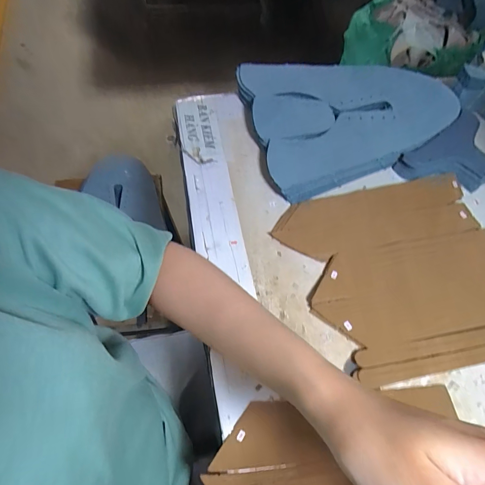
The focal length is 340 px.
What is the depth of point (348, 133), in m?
0.456
